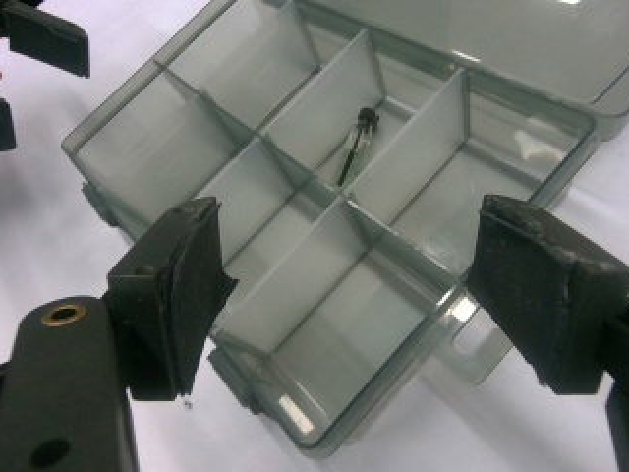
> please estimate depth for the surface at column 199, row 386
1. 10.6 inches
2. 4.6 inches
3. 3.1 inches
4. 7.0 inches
4.
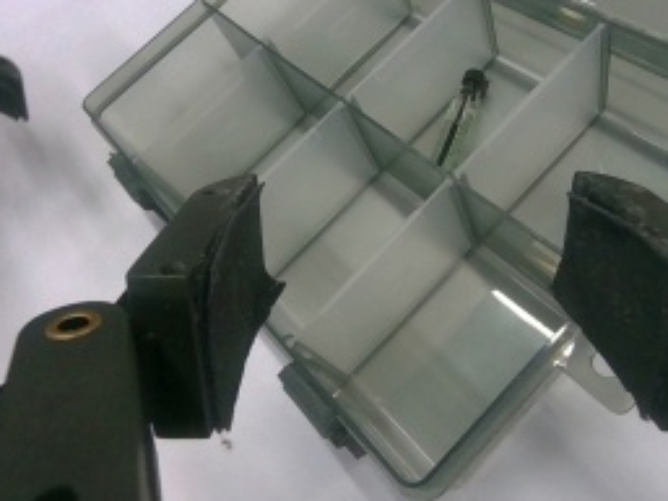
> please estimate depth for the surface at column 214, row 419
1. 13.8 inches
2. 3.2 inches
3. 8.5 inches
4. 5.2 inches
2.
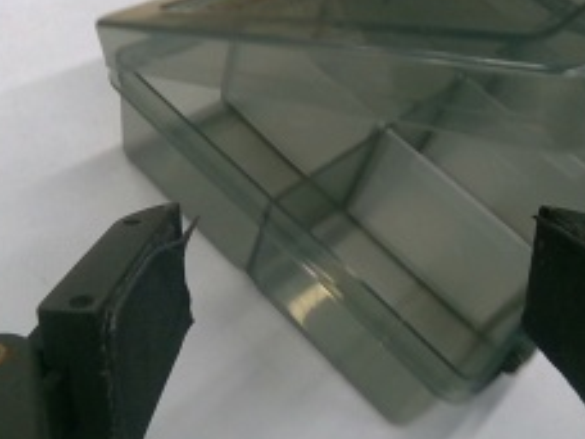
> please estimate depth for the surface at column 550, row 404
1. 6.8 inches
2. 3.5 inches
1.
